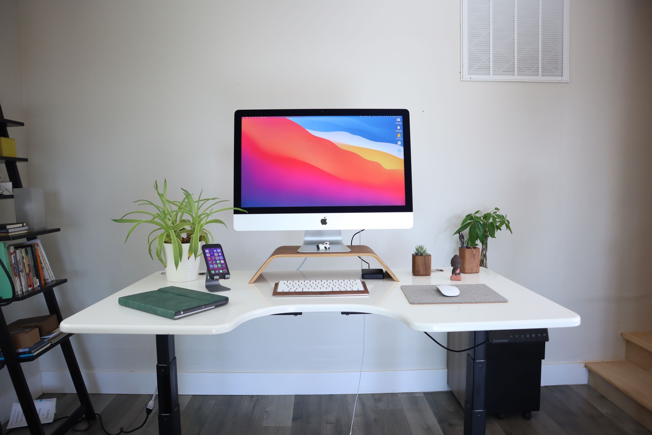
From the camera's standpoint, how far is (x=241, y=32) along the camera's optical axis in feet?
6.75

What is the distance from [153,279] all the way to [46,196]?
1018mm

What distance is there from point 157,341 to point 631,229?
101 inches

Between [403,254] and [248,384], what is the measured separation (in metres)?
1.15

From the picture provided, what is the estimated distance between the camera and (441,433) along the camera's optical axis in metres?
1.79

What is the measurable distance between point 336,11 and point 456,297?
1.63 m

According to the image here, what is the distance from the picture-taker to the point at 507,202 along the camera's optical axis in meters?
2.18

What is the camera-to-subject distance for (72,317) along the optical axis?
3.67 feet

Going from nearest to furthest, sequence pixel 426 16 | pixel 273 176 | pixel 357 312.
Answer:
1. pixel 357 312
2. pixel 273 176
3. pixel 426 16

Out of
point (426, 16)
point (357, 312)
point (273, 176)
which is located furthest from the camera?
point (426, 16)

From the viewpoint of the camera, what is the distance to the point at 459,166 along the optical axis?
84.4 inches

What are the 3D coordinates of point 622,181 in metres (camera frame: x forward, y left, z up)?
(2.19, -1.71, 0.21)

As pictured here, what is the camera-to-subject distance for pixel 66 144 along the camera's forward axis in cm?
210

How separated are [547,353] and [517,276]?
0.50 m

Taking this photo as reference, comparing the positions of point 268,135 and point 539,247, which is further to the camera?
point 539,247

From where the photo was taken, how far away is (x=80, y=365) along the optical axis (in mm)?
2203

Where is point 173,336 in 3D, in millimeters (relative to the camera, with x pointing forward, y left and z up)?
(1350, 543, -424)

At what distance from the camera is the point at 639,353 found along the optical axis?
2.16 meters

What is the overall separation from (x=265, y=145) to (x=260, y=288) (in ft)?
1.93

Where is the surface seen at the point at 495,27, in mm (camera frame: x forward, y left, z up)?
(2105, -941, 1051)

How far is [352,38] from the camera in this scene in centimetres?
207

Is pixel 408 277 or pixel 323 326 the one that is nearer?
pixel 408 277
